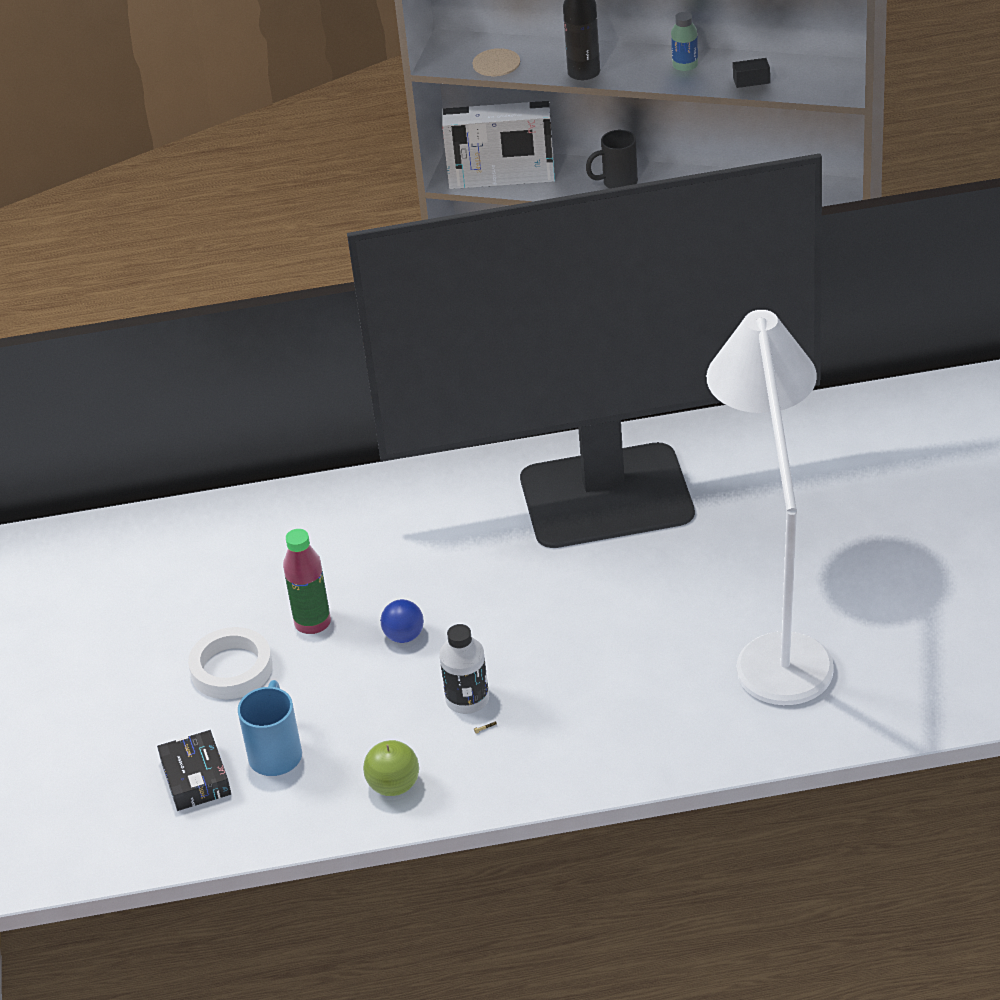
Question: The box seen at (194, 770) and the spot at pixel (241, 905): which one is nearer to the camera? Reply in plain English.
Answer: The box seen at (194, 770) is closer.

Question: Range to the ball seen at (402, 621)? Report lengths in feet. Reply in plain English.
Answer: Roughly 10.6 feet from the viewpoint.

Question: The mug seen at (270, 730) is how far from the camera? Report lengths in feet. Reply in plain English.
Answer: Depth: 10.0 feet.

Question: Estimate the true distance between the spot at pixel (849, 852) and the spot at pixel (308, 586). Report lengths in feet. Reply in plain English.
Answer: roughly 3.6 feet

Question: At what distance from the camera does the spot at pixel (881, 255) appear? Report lengths in feet. Reply in plain English.
Answer: It's roughly 11.3 feet from the lens.

Question: Please report the distance between the lens and the spot at pixel (160, 399). Report lengths in feet. Reply in plain English.
Answer: It's roughly 11.2 feet from the lens.

Question: Which is farther out, the spot at pixel (849, 852) or the spot at pixel (180, 739)? Reply in plain English.
Answer: I think the spot at pixel (849, 852).

Question: Depth reading at the spot at pixel (603, 477)? Report lengths in feet. Reply in plain English.
Answer: The spot at pixel (603, 477) sits about 11.2 feet away.

